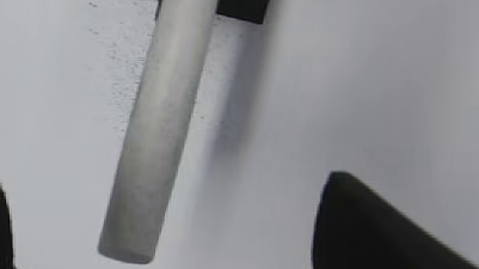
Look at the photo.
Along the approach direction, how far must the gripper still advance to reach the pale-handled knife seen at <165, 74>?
0.062 m forward.
